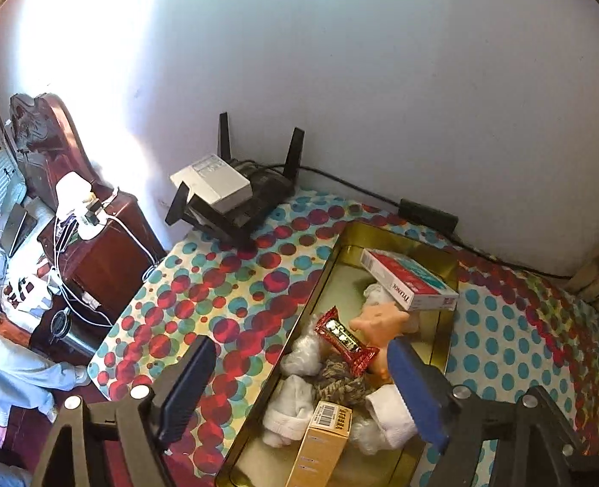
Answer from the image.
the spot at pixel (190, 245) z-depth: 14.9 inches
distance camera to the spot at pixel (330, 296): 12.3 inches
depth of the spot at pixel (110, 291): 31.5 inches
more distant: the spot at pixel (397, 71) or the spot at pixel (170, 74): the spot at pixel (170, 74)
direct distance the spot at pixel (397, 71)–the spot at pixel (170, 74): 16.2 inches
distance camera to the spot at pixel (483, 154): 10.8 inches
